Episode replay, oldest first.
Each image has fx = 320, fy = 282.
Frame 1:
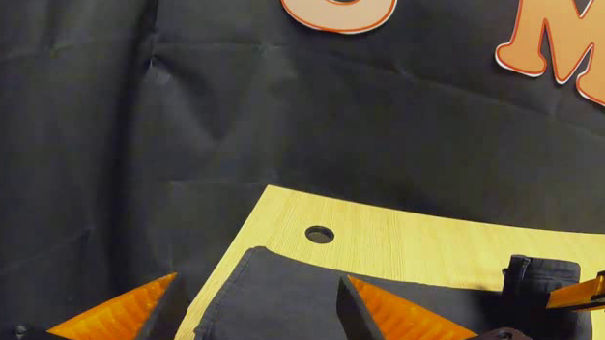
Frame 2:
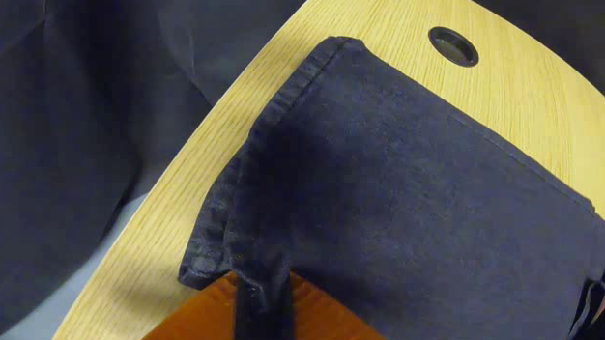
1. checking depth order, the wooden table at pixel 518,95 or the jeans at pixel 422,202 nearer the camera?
the jeans
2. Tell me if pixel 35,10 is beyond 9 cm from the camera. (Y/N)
Y
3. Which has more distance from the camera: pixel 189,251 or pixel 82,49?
pixel 82,49
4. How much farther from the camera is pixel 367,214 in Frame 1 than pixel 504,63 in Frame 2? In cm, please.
40.8 cm
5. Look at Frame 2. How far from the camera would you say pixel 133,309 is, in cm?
~12.1 cm
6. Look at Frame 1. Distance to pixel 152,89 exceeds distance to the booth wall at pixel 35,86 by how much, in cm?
~30.1 cm
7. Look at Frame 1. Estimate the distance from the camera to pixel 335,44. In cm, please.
~60.8 cm
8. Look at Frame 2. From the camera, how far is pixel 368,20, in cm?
~24.2 cm
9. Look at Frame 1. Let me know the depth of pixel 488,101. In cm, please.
~55.0 cm
